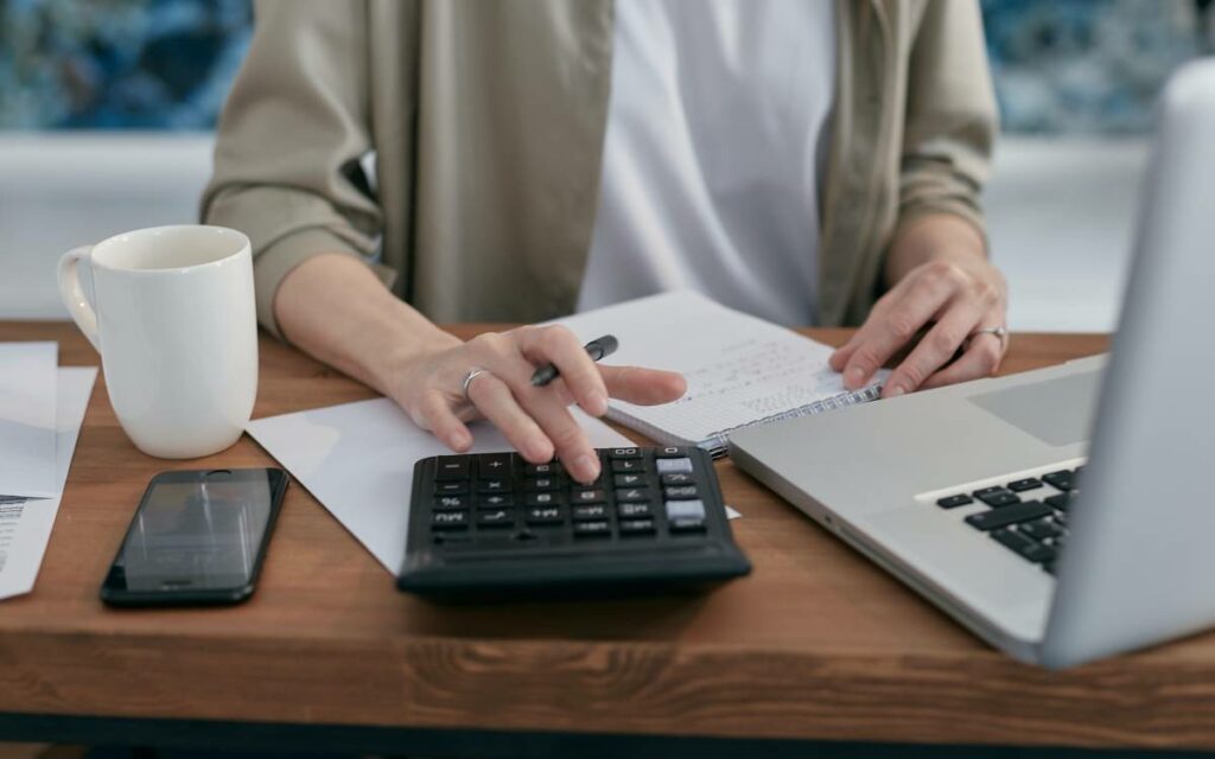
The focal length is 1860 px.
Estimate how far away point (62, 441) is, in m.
1.004
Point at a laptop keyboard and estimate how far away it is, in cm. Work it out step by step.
Position in the image: (1023, 514)
Edges: (937, 504), (1067, 515)
Apparent size = √((1067 - 937)² + (515 - 504)²) = 130 px
Real size ≈ 6.1 cm
Distance = focal length · real size / apparent size = 1860 · 6.1 / 130 = 87.3 cm
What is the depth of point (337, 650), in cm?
81.8
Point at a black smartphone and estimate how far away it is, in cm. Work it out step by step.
Position in the image: (196, 537)
Edges: (103, 600), (286, 476)
Apparent size = √((286 - 103)² + (600 - 476)²) = 221 px
Real size ≈ 10.5 cm
Distance = focal length · real size / apparent size = 1860 · 10.5 / 221 = 88.4 cm
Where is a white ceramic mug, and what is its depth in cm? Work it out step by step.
Position in the image: (170, 335)
Edges: (141, 230), (207, 453)
Apparent size = √((207 - 141)² + (453 - 230)²) = 233 px
Real size ≈ 12.1 cm
Distance = focal length · real size / apparent size = 1860 · 12.1 / 233 = 96.6 cm
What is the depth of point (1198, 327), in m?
0.701
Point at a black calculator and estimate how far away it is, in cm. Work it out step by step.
Position in the image: (567, 527)
Edges: (409, 533), (727, 522)
Apparent size = √((727 - 409)² + (533 - 522)²) = 318 px
Real size ≈ 14.6 cm
Distance = focal length · real size / apparent size = 1860 · 14.6 / 318 = 85.4 cm
